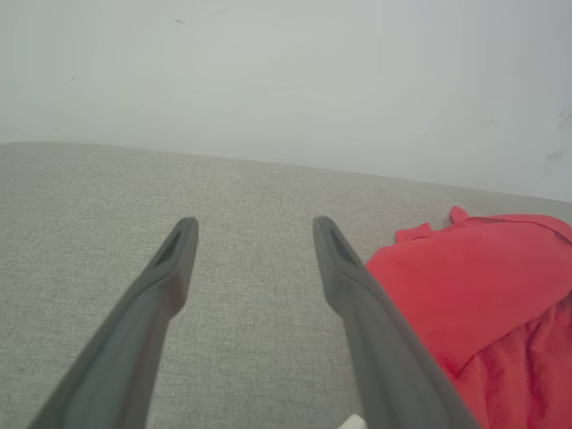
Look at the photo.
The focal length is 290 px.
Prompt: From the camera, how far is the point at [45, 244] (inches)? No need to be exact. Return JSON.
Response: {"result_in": 9}

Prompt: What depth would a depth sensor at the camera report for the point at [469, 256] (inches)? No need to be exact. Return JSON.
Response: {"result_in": 11}

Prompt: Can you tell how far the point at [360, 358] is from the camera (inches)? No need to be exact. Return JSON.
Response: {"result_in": 3}

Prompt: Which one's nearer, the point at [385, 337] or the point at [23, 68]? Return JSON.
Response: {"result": "point at [385, 337]"}

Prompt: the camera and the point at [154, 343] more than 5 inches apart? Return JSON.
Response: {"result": false}

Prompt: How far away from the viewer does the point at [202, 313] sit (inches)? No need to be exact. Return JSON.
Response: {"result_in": 8}

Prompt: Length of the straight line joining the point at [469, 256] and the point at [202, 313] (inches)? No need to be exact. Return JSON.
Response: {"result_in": 9}

